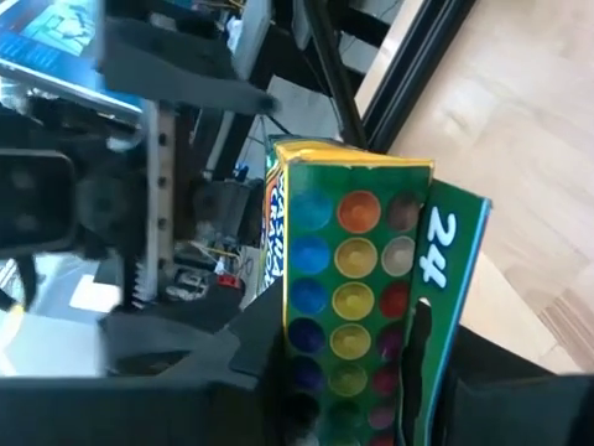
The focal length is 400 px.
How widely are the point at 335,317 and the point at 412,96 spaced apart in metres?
0.43

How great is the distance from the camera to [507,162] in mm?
308

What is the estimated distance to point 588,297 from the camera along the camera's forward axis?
223 mm

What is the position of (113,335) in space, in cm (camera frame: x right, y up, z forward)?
(-8.3, -5.1, 17.9)

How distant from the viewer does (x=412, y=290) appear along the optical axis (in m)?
0.07

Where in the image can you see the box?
(358,297)

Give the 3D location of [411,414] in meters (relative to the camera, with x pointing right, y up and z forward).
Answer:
(0.022, -0.037, 0.076)

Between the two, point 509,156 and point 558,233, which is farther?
point 509,156

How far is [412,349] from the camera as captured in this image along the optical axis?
7.5cm

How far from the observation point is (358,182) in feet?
0.22

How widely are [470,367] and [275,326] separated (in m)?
0.04

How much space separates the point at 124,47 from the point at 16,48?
0.99 m

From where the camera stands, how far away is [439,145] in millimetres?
398

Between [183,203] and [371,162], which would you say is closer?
[371,162]

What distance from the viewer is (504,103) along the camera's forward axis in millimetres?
329

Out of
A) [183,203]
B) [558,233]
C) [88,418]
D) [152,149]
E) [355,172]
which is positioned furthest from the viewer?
[558,233]

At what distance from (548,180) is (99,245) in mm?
281

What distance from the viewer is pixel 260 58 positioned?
0.91m
